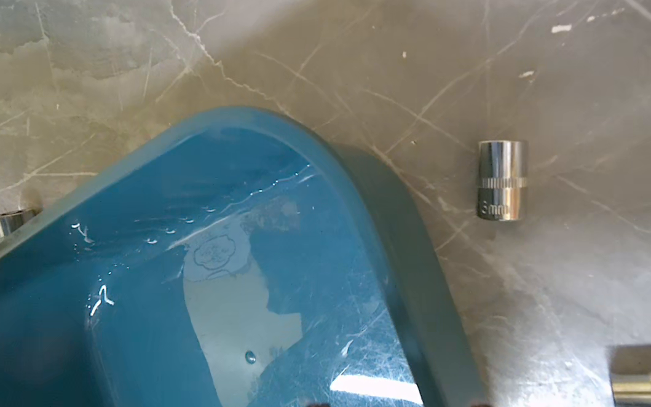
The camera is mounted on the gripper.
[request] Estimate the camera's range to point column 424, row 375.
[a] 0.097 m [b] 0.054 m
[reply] a
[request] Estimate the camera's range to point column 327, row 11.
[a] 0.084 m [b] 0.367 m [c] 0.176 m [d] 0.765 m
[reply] c
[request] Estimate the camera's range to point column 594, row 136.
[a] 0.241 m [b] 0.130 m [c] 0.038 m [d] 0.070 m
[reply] b
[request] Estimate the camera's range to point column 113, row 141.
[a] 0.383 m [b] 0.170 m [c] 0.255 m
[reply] c
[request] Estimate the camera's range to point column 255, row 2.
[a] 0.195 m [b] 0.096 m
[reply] a
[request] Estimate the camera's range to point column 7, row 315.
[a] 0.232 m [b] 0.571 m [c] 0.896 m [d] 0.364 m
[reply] a
